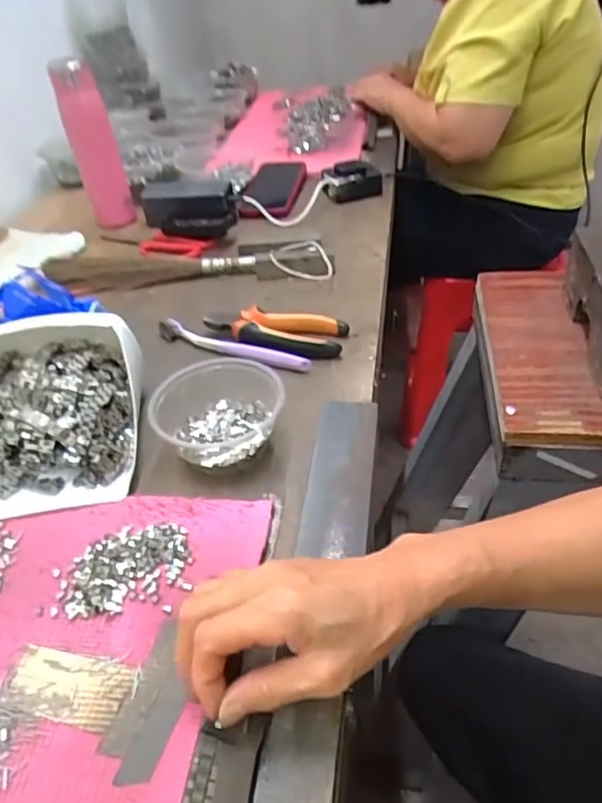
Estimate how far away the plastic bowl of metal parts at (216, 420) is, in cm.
48.1
